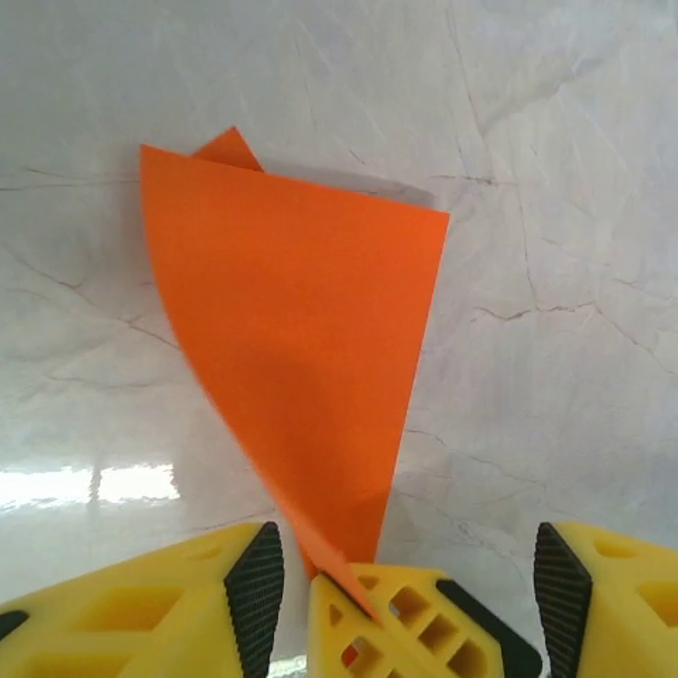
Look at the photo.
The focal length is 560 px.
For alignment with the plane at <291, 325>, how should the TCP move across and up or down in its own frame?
1.3 inches left; 0.2 inches up.

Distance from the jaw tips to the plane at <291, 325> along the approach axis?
3.1 inches.

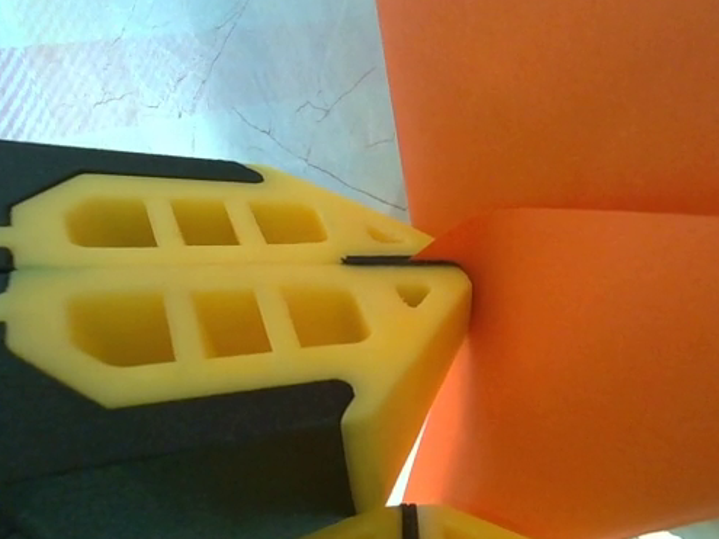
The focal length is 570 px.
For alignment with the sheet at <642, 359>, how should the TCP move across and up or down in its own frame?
1.1 inches right; 1.4 inches up.

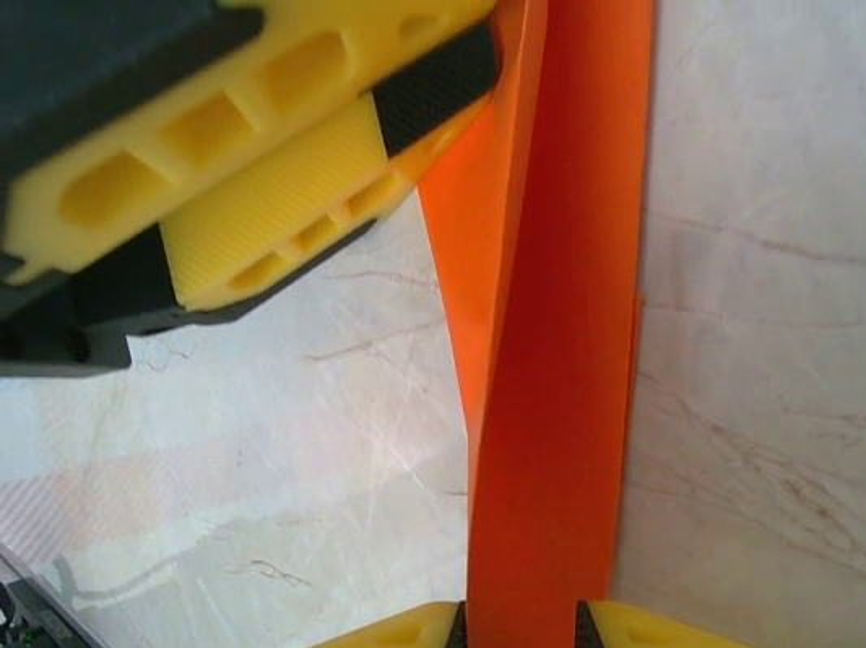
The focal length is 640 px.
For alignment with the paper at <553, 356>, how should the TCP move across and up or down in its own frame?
0.2 inches right; 1.3 inches up.

